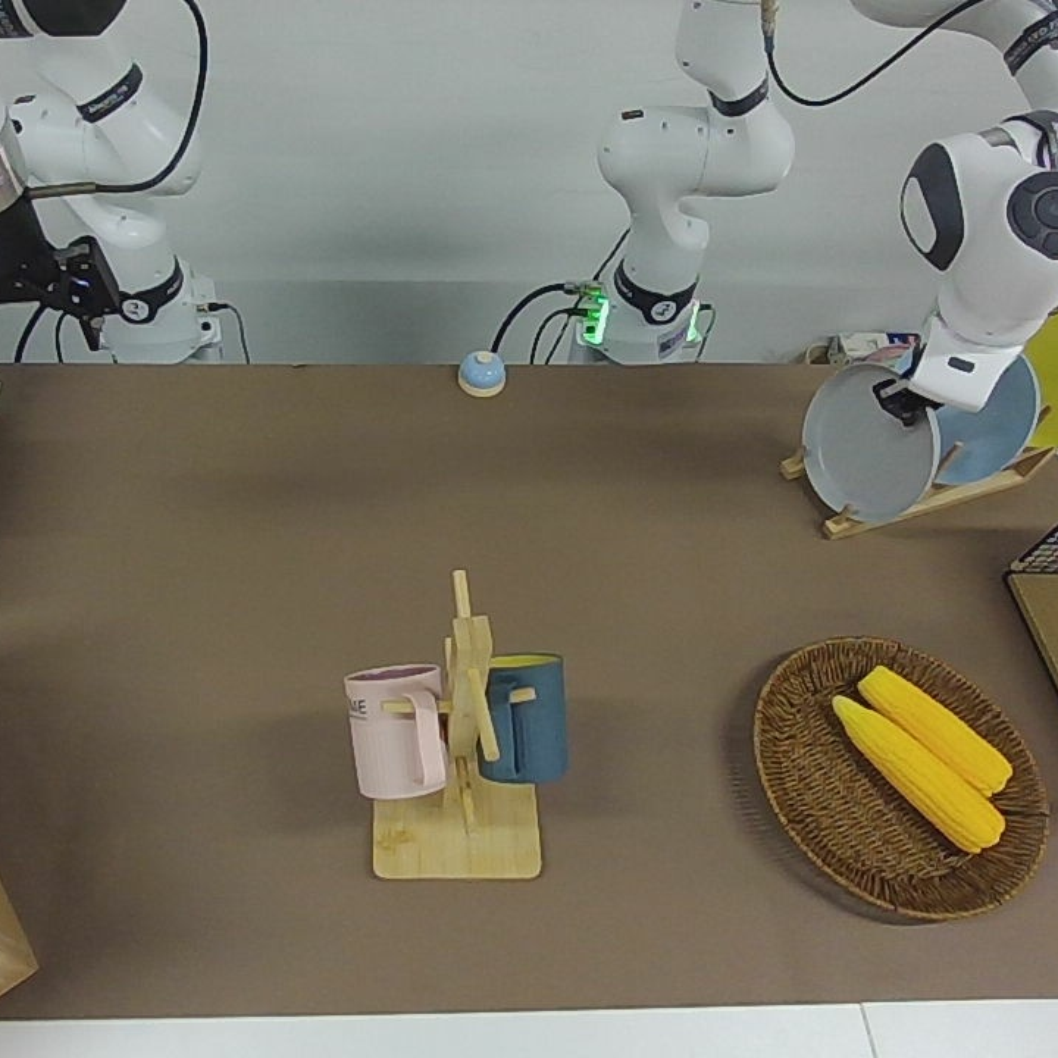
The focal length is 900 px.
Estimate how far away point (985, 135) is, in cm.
76.5
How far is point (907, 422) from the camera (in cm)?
101.3
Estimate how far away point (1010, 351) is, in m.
0.808
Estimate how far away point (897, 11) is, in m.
0.818
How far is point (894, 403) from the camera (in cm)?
94.6
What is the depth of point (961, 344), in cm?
81.6
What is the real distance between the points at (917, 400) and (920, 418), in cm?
6.7
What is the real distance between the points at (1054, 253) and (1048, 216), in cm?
2.9
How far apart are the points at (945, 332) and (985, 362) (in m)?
0.043
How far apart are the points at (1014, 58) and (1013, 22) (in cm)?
3.2
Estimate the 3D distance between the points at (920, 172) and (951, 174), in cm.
2.8
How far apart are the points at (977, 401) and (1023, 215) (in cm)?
17.7
